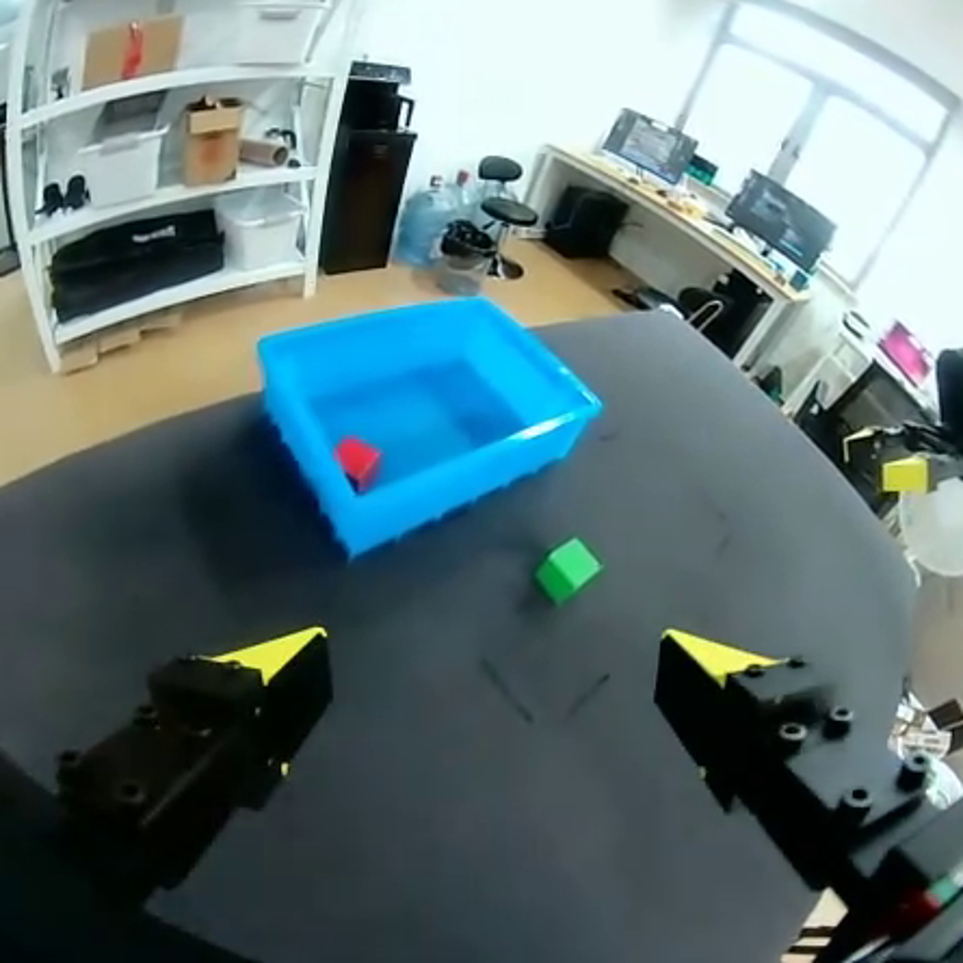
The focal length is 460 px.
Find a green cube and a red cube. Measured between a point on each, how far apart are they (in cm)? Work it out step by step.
Green cube: at (570, 570), depth: about 30.3 cm
Red cube: at (358, 464), depth: about 30.0 cm
Gap across the image: about 16.1 cm
Depth gap = 30.3 - 30.0 = 0.3 cm
Straight-line distance = sqrt(gap across the image^2 + depth gap^2) = sqrt(16.1^2 + 0.3^2) = 16.1 cm
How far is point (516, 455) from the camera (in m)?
0.334
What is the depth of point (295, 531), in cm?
29.1
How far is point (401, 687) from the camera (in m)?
0.246
